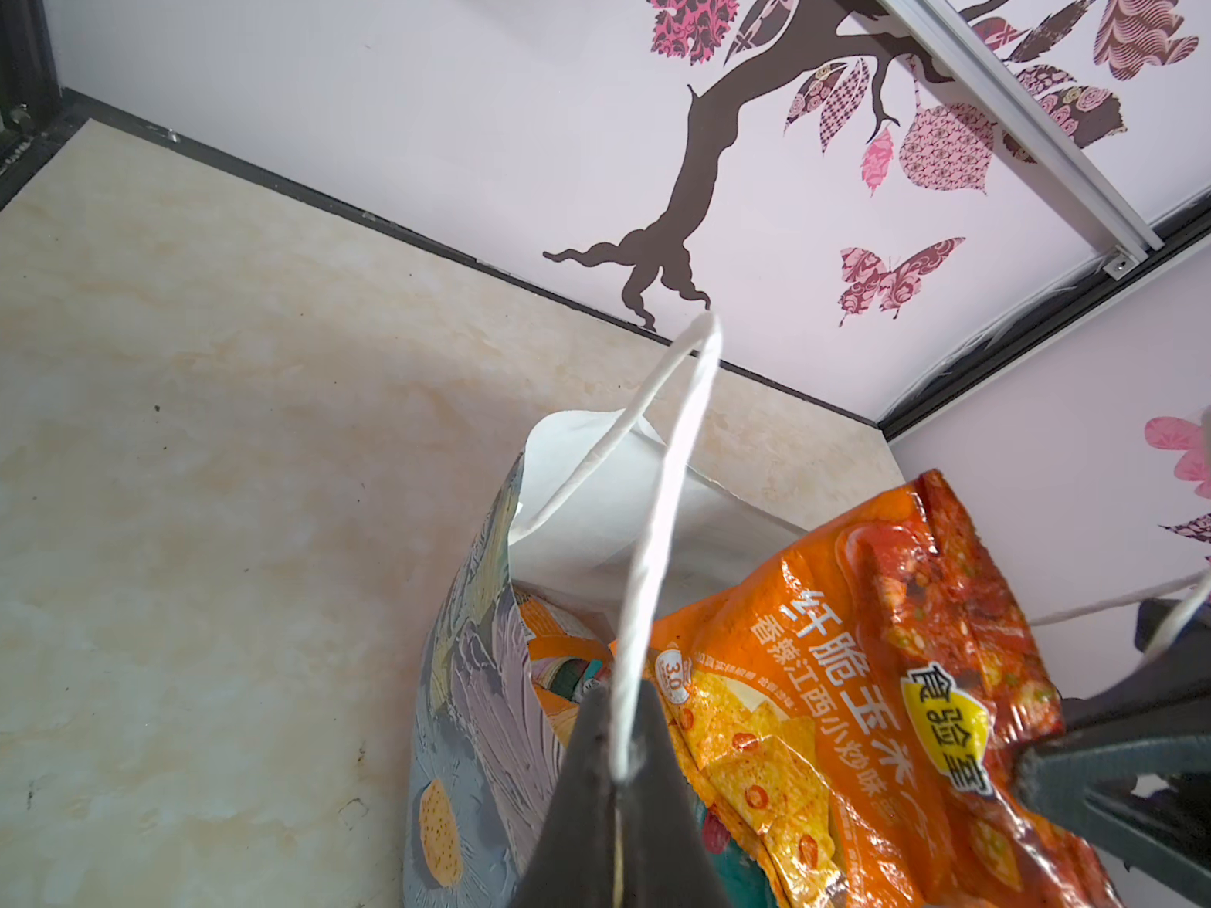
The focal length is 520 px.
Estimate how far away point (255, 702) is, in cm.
29.8
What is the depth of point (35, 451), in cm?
30.4
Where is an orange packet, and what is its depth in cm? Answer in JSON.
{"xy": [854, 686], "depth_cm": 16.5}
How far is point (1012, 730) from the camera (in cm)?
14.7
